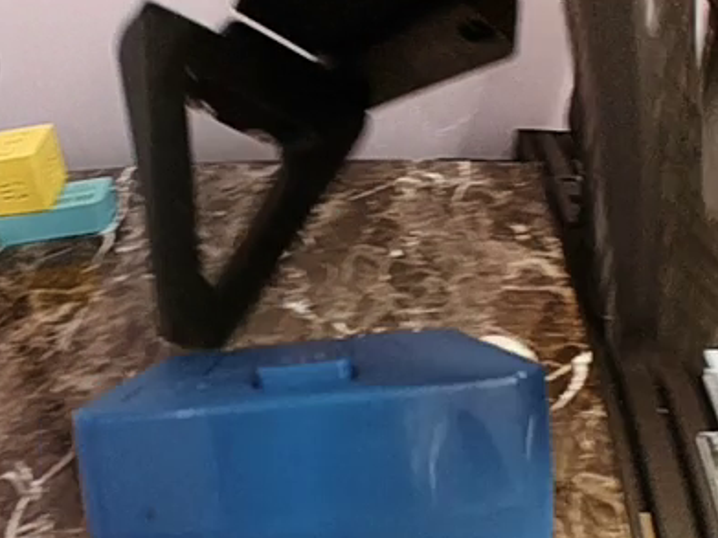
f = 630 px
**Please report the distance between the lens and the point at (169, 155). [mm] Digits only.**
127

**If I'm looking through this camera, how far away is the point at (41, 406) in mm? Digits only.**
366

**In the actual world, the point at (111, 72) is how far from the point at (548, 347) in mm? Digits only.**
552

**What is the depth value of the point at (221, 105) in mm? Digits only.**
143

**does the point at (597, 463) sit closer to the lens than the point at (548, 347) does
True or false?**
True.

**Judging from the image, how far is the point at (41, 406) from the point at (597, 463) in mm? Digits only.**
344

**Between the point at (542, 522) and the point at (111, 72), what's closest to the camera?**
point at (542, 522)

